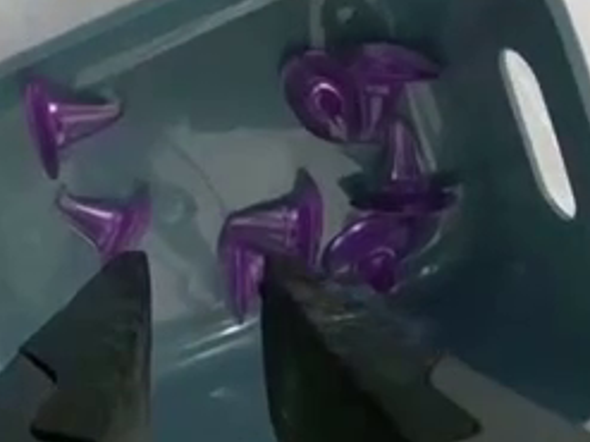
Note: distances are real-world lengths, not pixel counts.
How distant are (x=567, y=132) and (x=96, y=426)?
10.1 centimetres

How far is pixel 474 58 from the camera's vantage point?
159mm

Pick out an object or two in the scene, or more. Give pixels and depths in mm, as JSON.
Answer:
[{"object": "grey-blue bin", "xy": [560, 314], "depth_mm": 162}]

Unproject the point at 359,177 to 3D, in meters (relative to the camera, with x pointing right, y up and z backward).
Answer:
(0.014, 0.010, -0.189)

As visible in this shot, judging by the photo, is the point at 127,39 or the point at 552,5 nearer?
the point at 552,5

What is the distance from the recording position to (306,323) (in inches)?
3.44

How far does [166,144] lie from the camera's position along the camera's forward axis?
182mm

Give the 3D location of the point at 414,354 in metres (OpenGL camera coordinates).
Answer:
(0.011, -0.013, -0.081)

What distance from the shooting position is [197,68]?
177 mm

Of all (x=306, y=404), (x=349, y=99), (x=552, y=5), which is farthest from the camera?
(x=349, y=99)

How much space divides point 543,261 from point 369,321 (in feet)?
0.279

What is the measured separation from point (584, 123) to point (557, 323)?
0.047 metres

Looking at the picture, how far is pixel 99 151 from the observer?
181 mm

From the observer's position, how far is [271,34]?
0.175m

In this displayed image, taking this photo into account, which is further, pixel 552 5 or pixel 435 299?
pixel 435 299

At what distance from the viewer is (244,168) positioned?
186 millimetres

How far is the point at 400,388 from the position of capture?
74mm

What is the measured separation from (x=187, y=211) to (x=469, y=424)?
0.129m
